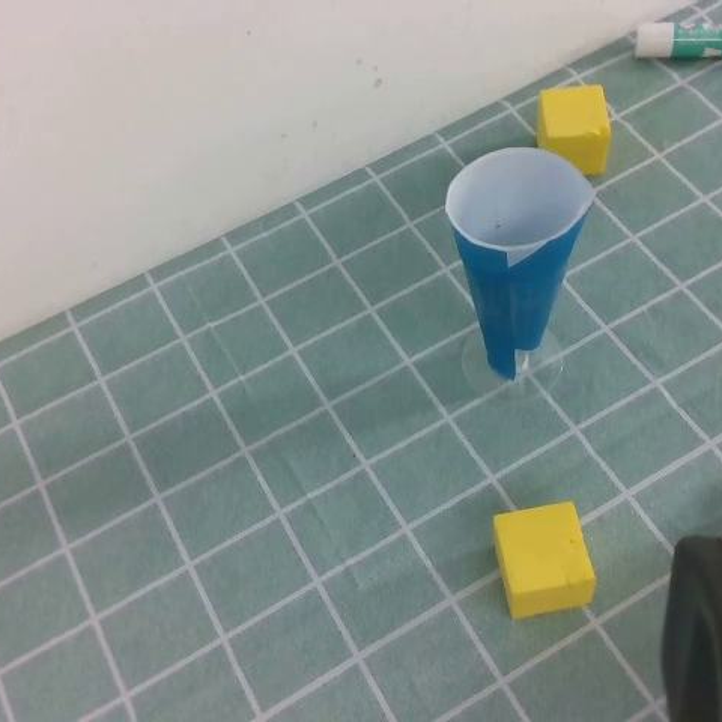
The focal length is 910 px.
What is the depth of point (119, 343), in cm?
53.4
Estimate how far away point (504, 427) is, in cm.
47.6
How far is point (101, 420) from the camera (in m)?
0.506
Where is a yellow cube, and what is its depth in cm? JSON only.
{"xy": [542, 549], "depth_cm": 39.8}
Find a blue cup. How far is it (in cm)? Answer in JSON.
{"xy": [518, 203], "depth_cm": 39.5}
